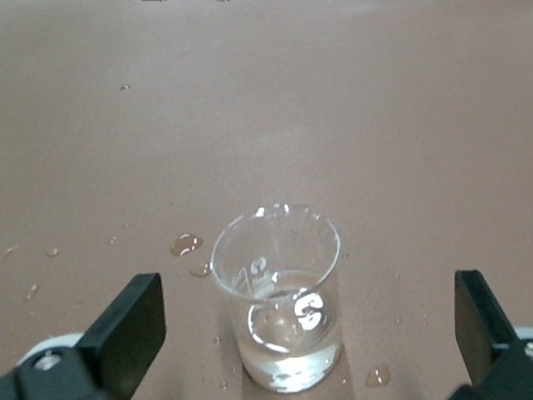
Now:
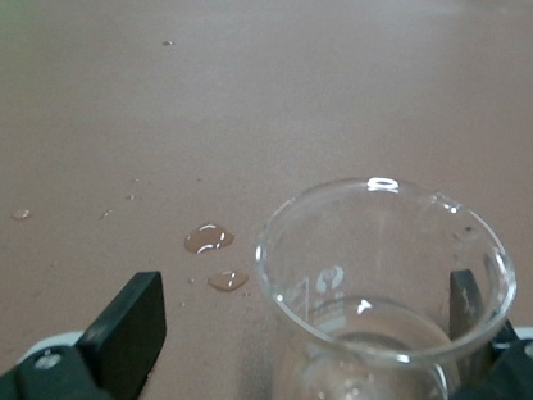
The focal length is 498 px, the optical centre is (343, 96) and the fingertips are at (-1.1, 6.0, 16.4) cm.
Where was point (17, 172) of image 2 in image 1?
[38, 222]
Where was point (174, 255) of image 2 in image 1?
[165, 260]
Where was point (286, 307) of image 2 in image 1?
[231, 289]
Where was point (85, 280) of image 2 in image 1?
[110, 287]
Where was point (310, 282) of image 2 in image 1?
[247, 269]
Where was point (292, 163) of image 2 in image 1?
[238, 178]
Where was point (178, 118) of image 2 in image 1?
[146, 156]
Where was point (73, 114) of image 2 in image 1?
[65, 168]
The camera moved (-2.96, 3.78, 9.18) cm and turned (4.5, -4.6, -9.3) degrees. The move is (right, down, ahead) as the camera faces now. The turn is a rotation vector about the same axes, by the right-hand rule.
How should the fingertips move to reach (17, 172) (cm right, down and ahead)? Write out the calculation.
Match in image 1: (38, 222)
Lens distortion: small
Without the rotation = (38, 222) rotated by (-4.5, 4.6, 9.3) degrees = (67, 211)
Disparity in x = 67 - 17 = 50 px
Pixels from centre = 67 - 343 = -276 px
Depth = (focal length * move right - pixels from centre * move ahead) / disparity = (498 * (-2.96) - (-276) * 9.18) / 50 = (-1474.08 - (-2533.68)) / 50 = 1059.6 / 50 = 21.2 cm
Right of the camera: about -14.1 cm
Down from the camera: about 3.3 cm
Offset = (right, down, depth) - fingertips = (-14.1, 3.3, 21.2) - (-1.1, 6.0, 16.4) = (-13.0, -2.7, 4.8) cm
Is that point where the fingertips would close? no
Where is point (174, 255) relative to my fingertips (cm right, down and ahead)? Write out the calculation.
Match in image 1: (165, 260)
Lens distortion: small
Without the rotation = (165, 260) rotated by (-4.5, 4.6, 9.3) degrees = (178, 271)
Disparity in y = 271 - 255 = 16 px
Pixels from centre = 271 - 96 = 175 px
Depth = (focal length * move down - pixels from centre * move ahead) / disparity = (498 * 3.78 - 175 * 9.18) / 16 = (1882.44 - 1606.5) / 16 = 275.94 / 16 = 17.2 cm
Right of the camera = (x - centre x) * depth / focal length = (174 - 343) * 17.2 / 498 = -5.8 cm
Down from the camera = (y - centre y) * depth / focal length = (255 - 96) * 17.2 / 498 = 5.5 cm
Offset = (right, down, depth) - fingertips = (-5.8, 5.5, 17.2) - (-1.1, 6.0, 16.4) = (-4.7, -0.5, 0.8) cm
Is that point where the fingertips would close? maybe
